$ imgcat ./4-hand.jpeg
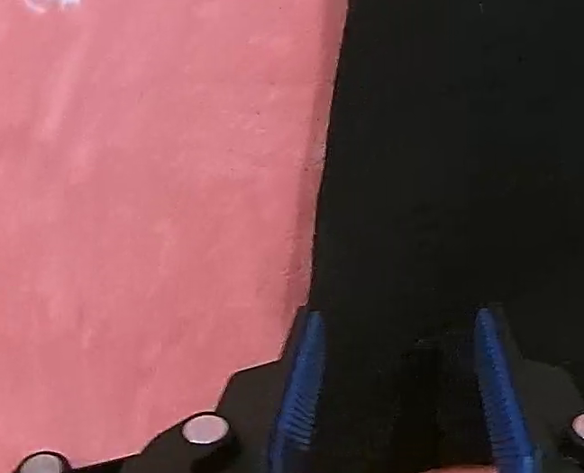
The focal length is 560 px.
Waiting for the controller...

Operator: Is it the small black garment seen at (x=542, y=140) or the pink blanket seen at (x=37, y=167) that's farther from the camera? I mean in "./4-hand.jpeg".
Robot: pink blanket
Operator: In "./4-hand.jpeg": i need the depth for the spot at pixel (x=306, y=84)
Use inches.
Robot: 8.1
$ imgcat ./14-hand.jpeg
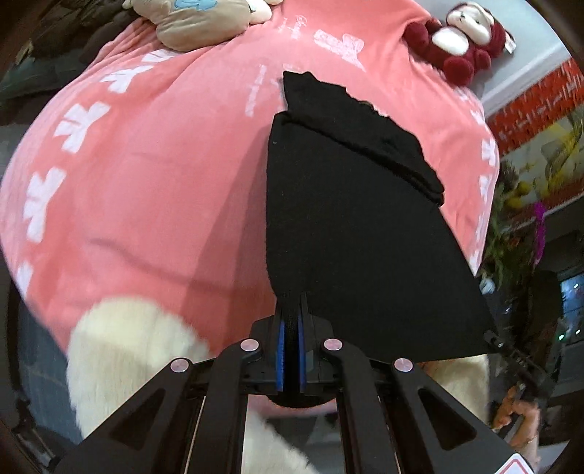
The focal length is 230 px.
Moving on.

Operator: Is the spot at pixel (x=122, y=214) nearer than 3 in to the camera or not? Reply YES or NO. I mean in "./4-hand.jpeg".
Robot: NO
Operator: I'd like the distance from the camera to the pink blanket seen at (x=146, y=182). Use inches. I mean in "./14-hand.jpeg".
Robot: 9.0
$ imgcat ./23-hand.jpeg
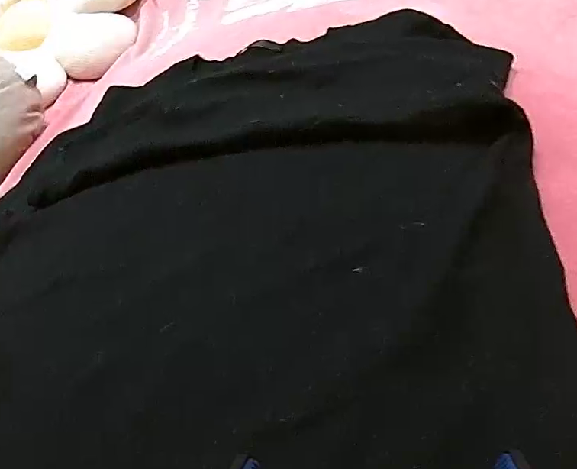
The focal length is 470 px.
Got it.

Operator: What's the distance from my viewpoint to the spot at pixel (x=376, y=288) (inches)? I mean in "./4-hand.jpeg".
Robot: 6.7
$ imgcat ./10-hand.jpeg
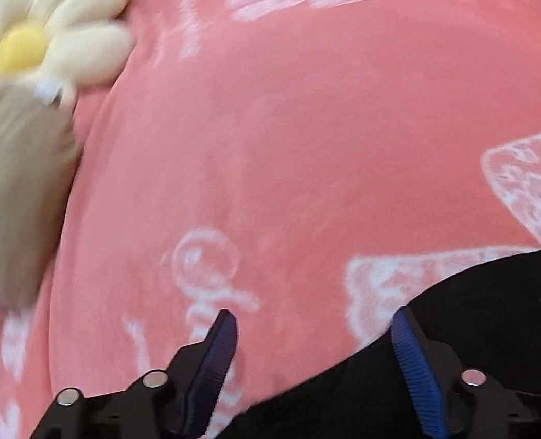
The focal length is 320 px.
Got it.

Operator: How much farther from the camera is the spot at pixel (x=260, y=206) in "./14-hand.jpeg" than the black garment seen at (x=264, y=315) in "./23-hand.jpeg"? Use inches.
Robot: 3.1
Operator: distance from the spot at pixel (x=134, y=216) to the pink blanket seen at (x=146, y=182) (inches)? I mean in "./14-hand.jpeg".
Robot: 1.8
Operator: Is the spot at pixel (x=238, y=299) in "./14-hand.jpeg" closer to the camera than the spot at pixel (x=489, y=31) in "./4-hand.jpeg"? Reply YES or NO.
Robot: NO
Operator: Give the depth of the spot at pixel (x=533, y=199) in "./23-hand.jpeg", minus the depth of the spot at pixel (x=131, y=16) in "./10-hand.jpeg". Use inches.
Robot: -12.9
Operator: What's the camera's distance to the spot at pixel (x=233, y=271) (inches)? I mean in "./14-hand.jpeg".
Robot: 9.1
